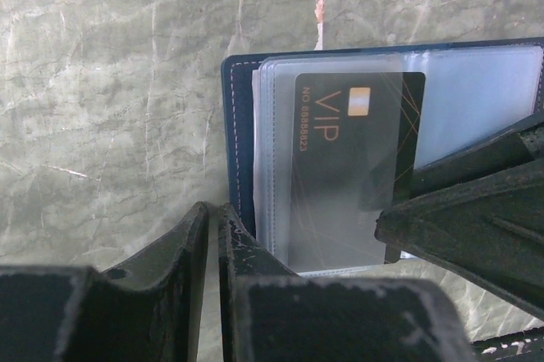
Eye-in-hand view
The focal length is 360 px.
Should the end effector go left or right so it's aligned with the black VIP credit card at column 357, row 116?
Right

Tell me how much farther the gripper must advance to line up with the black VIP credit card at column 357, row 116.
Around 2.5 cm

